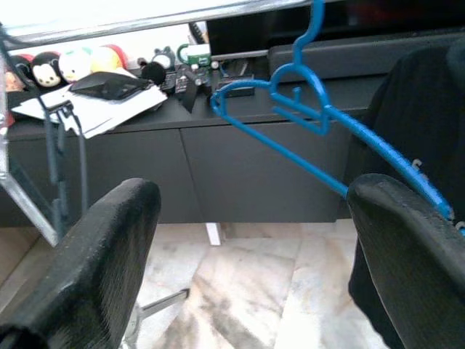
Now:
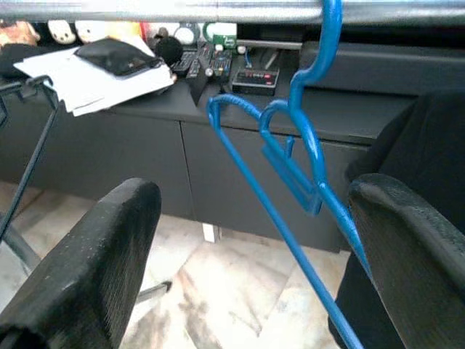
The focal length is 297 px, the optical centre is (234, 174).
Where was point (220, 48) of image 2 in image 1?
[196, 66]
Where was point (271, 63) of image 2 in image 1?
[244, 70]
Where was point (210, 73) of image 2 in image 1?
[199, 83]
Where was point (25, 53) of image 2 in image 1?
[20, 98]
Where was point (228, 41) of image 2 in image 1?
[202, 59]
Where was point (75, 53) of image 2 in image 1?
[69, 89]
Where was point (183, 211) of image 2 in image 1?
[190, 215]
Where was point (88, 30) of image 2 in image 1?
[72, 70]
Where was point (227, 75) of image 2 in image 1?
[210, 86]
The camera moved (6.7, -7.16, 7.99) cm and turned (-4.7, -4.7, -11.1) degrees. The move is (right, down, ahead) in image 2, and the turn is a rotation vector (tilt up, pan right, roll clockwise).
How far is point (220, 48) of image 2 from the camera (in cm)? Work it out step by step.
Same point in image 1: (196, 66)
Lens distortion: small
Without the rotation = (196, 66) rotated by (4.7, 4.7, 11.1) degrees = (244, 35)
Disparity in x = 244 - 220 = 24 px
Pixels from centre = 244 - 234 = 10 px
Depth = (focal length · move right - pixels from centre · move ahead) / disparity = (297 · 6.7 - 10 · 7.99) / 24 = (1989.9 - 79.9) / 24 = 1910 / 24 = 79.6 cm
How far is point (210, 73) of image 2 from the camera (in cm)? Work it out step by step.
Same point in image 1: (199, 83)
Lens distortion: small
Without the rotation = (199, 83) rotated by (4.7, 4.7, 11.1) degrees = (244, 53)
Disparity in x = 244 - 210 = 34 px
Pixels from centre = 244 - 234 = 10 px
Depth = (focal length · move right - pixels from centre · move ahead) / disparity = (297 · 6.7 - 10 · 7.99) / 34 = (1989.9 - 79.9) / 34 = 1910 / 34 = 56.2 cm
